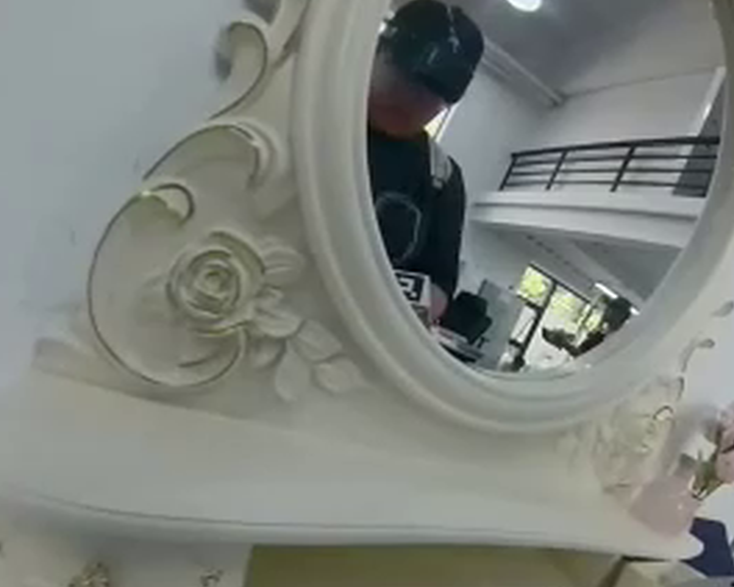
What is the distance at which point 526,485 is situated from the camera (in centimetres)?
39.8

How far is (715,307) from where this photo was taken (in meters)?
0.43

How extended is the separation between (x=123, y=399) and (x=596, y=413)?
0.45 m

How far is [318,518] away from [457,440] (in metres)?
0.19

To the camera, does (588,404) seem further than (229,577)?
Yes

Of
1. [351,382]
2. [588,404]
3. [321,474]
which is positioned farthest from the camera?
[588,404]

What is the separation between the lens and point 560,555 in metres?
0.39

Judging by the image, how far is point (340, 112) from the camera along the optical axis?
0.30 meters

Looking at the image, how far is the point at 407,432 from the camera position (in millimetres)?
372

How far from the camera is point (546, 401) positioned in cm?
38.9

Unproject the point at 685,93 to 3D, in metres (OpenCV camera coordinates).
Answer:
(3.020, -2.342, 3.610)

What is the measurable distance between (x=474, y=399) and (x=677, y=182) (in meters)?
4.22

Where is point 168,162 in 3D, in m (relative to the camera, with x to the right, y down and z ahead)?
(-0.131, -0.089, 0.292)

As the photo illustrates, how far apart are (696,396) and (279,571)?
0.58 meters

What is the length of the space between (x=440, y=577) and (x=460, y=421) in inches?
6.03

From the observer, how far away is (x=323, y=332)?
340 millimetres

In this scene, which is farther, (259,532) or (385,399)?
(385,399)

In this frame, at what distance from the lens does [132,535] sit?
0.624 ft

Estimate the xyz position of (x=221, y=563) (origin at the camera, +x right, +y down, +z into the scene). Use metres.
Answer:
(-0.097, 0.151, 0.223)

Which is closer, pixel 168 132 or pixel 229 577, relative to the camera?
pixel 229 577

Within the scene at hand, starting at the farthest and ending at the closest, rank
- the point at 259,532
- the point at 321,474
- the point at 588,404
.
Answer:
1. the point at 588,404
2. the point at 321,474
3. the point at 259,532

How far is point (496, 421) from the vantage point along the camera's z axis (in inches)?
14.86

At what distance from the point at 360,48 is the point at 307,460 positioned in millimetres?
295
